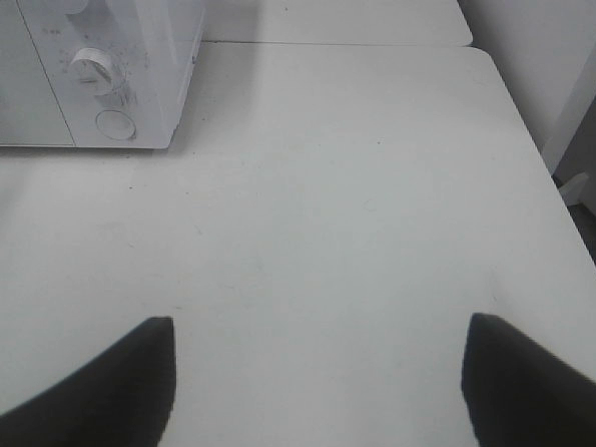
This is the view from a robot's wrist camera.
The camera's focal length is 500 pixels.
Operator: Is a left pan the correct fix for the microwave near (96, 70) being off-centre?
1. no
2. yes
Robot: 2. yes
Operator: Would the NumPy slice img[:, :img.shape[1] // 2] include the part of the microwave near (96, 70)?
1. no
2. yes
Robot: 2. yes
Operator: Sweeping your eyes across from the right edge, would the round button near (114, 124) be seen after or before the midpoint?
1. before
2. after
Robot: 2. after
